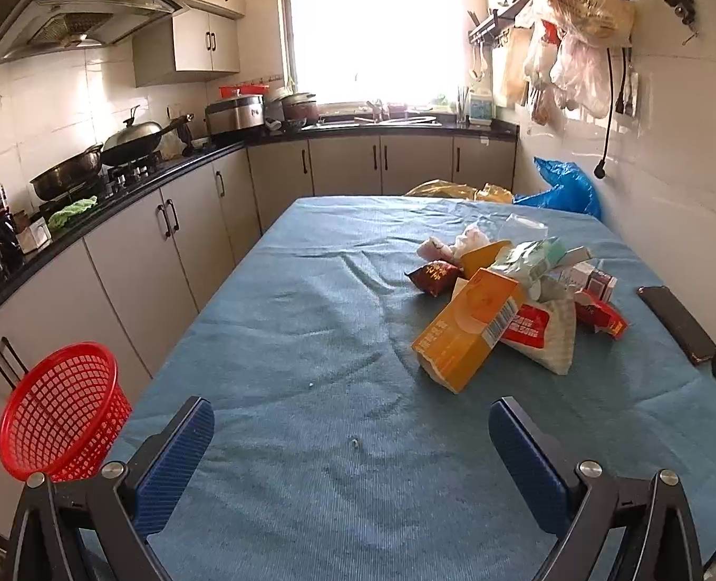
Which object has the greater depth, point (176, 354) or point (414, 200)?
Point (414, 200).
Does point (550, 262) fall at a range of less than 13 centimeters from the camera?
No.
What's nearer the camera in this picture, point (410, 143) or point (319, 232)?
Point (319, 232).
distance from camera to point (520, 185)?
142 centimeters.
